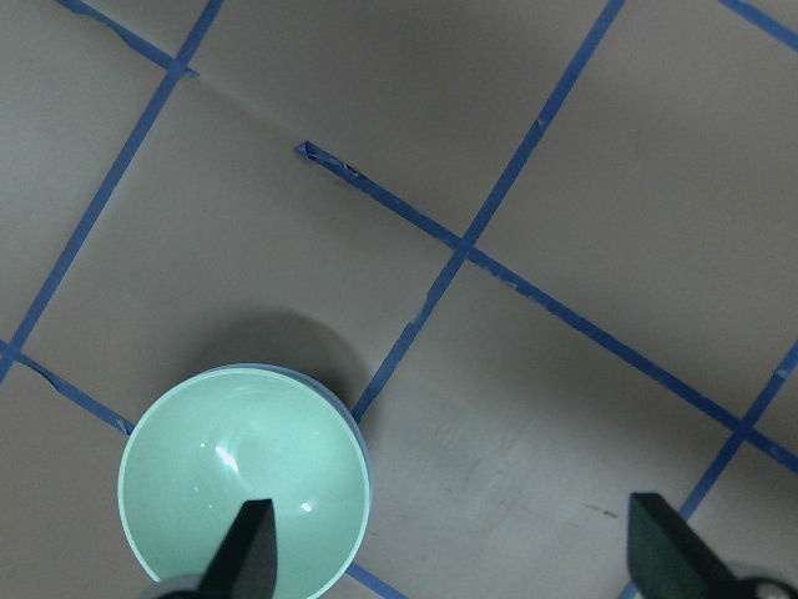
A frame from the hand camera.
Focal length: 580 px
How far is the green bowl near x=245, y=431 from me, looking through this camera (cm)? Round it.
41
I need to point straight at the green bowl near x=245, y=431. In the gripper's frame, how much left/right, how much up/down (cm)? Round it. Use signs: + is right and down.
[-13, 6]
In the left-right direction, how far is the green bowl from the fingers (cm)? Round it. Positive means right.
-13
